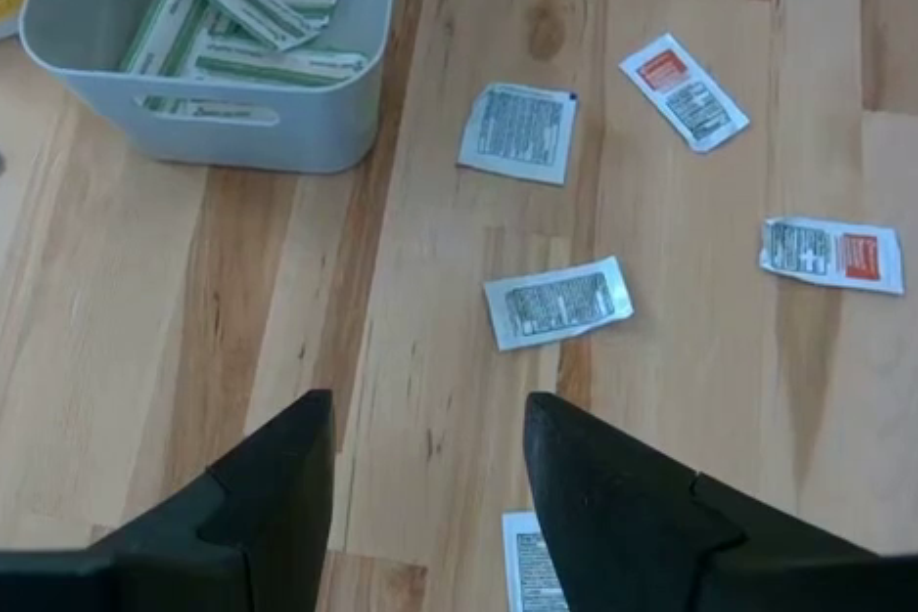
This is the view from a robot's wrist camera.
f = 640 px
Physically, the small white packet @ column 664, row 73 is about 6.1 cm in length.
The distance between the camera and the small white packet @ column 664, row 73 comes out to 31.2 cm.
